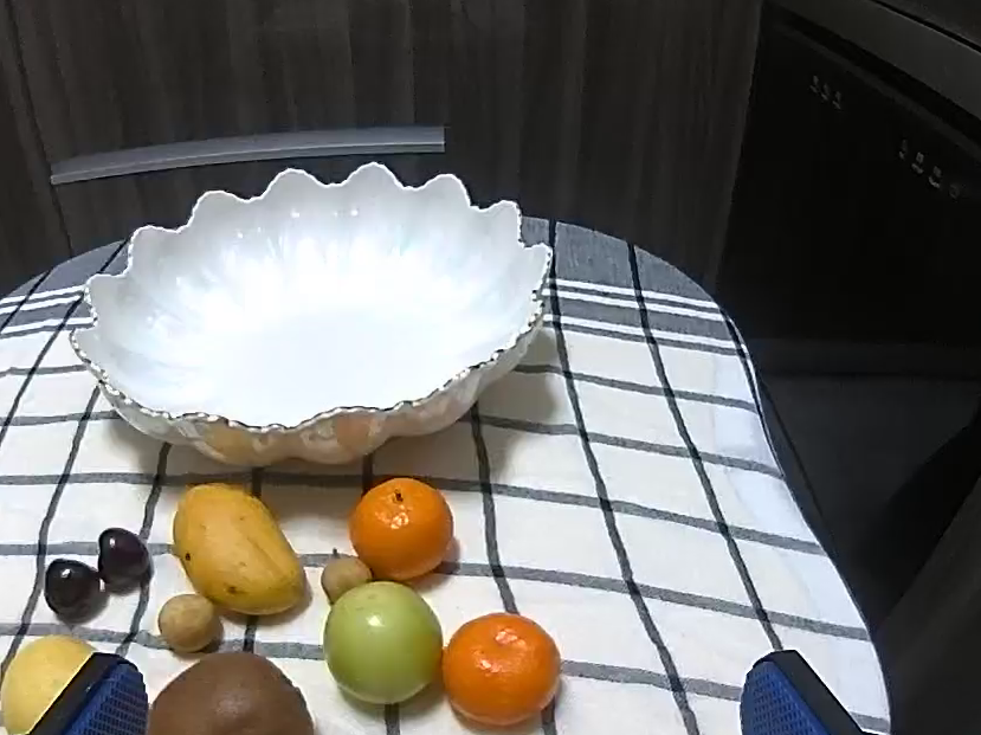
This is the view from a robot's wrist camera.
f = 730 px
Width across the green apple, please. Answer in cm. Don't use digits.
Five centimetres

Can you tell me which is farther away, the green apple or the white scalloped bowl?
The white scalloped bowl

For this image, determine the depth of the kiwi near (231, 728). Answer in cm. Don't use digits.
Twenty-three centimetres

